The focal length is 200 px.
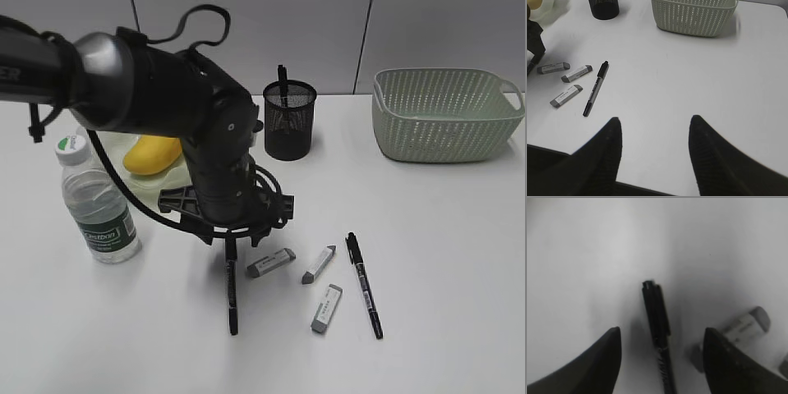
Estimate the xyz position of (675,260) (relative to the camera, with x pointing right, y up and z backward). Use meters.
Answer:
(0.013, 0.021, -0.149)

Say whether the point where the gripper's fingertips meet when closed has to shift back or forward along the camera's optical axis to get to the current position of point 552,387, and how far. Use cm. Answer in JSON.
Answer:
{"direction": "back", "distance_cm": 5.7}

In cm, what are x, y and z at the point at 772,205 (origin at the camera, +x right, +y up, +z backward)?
(8.2, 5.9, -14.3)

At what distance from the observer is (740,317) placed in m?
0.153

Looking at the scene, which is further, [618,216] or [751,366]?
[618,216]

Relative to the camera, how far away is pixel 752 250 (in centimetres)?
14.8

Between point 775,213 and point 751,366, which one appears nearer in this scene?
point 751,366

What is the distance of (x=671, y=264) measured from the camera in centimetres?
14.9

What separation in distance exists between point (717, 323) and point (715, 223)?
75mm

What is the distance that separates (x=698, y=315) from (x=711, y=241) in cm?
5.6

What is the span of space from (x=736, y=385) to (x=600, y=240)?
12.4cm

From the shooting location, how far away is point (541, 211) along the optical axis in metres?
0.145

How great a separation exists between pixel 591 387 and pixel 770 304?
13.7 centimetres

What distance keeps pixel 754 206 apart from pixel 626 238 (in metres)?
0.095

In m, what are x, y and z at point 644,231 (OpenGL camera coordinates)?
(-0.009, 0.042, -0.146)

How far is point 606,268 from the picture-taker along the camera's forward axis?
0.150 meters

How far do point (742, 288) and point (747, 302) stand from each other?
12mm

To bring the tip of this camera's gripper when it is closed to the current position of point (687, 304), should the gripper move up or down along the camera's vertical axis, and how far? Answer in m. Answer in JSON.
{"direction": "up", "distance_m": 0.023}

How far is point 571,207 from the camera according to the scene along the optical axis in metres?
0.144

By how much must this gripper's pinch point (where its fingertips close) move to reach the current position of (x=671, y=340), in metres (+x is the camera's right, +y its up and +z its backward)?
(0.009, -0.005, -0.038)

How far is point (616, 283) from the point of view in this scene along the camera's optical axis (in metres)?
0.152

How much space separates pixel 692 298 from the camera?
0.501 feet

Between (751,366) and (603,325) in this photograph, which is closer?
(751,366)

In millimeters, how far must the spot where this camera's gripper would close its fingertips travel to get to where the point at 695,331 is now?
45

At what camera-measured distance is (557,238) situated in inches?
5.81
